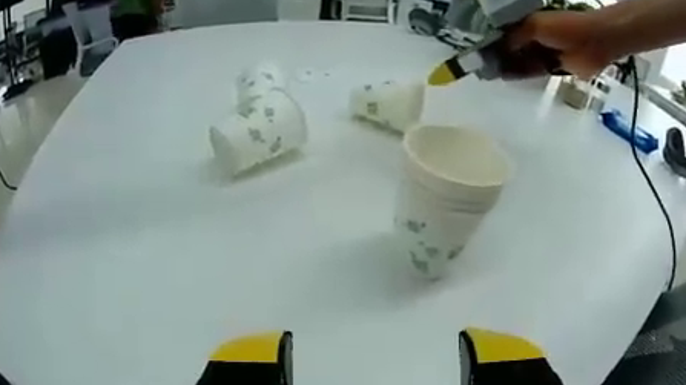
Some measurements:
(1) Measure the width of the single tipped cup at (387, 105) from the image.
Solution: 6.5 centimetres.
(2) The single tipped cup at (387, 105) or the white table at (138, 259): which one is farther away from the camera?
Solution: The single tipped cup.
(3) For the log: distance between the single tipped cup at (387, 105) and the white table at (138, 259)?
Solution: 34.1 centimetres.
